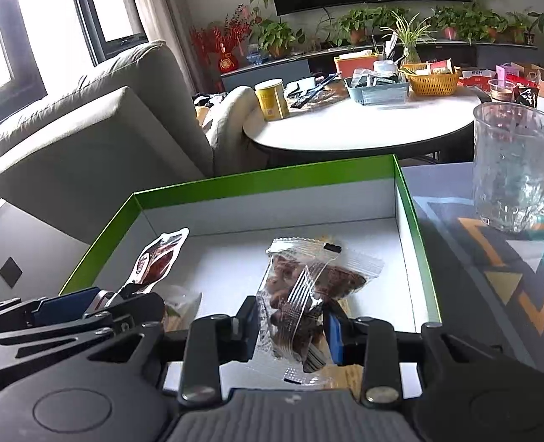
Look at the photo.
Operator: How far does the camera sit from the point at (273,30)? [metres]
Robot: About 1.997 m
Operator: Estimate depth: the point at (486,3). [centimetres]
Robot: About 162.7 cm
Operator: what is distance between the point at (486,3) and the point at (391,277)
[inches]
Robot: About 111.7 in
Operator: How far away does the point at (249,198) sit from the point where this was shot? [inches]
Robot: About 11.9 in
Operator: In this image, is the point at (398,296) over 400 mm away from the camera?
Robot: No
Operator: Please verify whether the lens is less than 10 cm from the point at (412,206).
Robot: No
